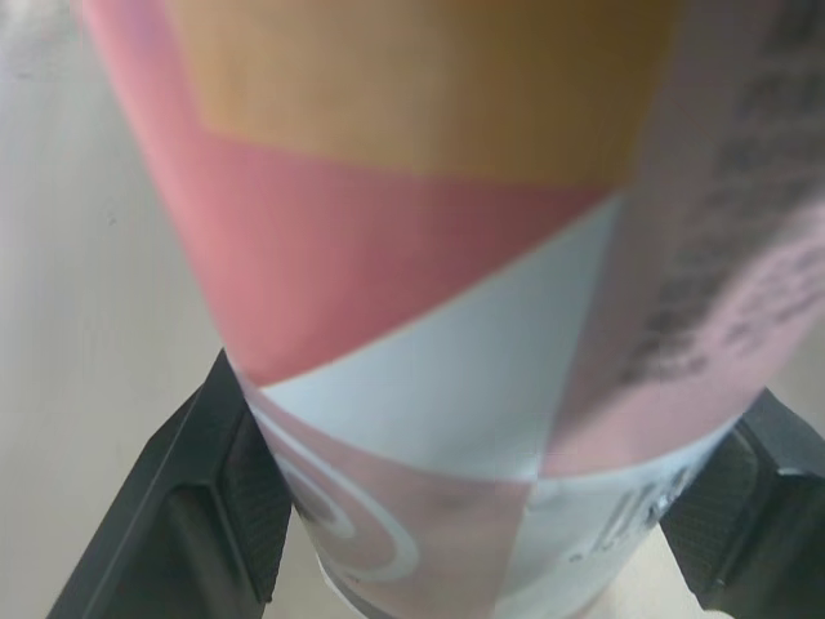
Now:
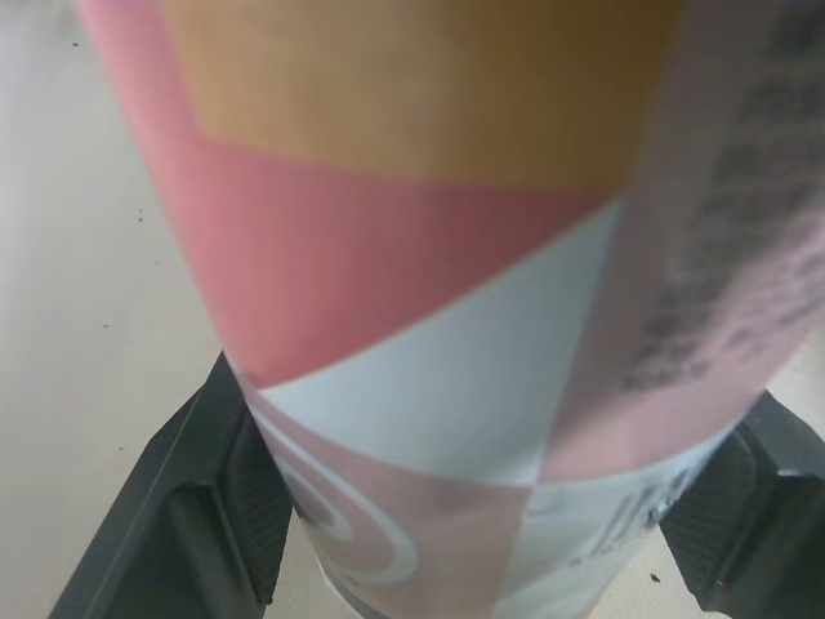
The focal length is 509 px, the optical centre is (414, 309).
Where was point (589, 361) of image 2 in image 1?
moved
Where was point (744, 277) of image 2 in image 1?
moved
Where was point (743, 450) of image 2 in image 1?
on the gripper
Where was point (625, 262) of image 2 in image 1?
moved
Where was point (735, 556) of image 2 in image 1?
on the gripper
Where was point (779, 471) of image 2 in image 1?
on the gripper
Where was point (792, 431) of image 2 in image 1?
on the gripper
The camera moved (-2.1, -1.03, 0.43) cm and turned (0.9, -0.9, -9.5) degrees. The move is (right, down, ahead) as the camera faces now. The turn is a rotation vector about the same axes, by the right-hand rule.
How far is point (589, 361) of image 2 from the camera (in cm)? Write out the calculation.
Same point in image 1: it moved, so can't triangulate
Depth by eye ~ 4.8 cm
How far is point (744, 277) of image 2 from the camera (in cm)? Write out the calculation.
Same point in image 1: it moved, so can't triangulate
Depth by eye ~ 4.4 cm
